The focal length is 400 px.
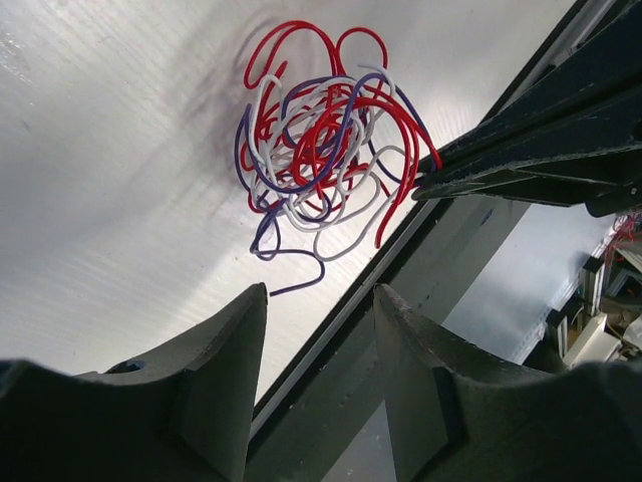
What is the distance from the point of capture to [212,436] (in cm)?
7.8

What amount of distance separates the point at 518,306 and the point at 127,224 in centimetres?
55.5

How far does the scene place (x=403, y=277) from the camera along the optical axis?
333 mm

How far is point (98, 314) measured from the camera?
0.585 feet

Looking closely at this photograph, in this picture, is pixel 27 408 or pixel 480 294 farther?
pixel 480 294

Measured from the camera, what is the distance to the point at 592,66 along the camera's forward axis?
0.127m

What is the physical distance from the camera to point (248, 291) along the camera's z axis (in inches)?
5.25

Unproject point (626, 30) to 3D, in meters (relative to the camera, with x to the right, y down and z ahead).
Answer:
(0.094, -0.067, 0.121)

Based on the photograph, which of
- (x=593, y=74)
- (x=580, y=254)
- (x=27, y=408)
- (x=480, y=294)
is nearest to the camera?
(x=27, y=408)

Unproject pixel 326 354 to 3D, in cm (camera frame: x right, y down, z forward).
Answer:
(0.2, 8.6, 31.3)

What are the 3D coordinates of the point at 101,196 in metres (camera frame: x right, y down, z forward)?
(-0.089, -0.020, 0.158)

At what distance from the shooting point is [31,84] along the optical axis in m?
0.129

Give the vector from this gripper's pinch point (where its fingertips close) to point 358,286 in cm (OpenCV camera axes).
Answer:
(2.8, 1.3, 15.1)

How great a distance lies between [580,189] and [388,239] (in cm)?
14.3

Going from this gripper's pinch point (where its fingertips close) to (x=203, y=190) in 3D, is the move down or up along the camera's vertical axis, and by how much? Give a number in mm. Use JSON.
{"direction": "up", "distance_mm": 44}

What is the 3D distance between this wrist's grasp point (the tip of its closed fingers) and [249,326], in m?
0.041

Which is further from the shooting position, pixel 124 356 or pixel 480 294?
pixel 480 294

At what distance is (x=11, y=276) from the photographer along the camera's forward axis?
0.149m

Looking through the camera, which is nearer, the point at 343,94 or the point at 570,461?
the point at 570,461

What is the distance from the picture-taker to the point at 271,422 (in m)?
0.306

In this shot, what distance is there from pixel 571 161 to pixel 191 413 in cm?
15.9

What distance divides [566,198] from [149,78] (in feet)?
0.600

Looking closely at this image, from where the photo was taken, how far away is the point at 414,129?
145 mm

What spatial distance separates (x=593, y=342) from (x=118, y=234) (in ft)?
3.437

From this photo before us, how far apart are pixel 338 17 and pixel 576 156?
0.415 feet

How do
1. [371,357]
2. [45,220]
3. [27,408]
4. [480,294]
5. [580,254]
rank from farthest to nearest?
[580,254] > [480,294] > [371,357] > [45,220] > [27,408]

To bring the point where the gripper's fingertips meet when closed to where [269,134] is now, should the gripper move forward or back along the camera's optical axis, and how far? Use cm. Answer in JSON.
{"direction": "forward", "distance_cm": 3.0}
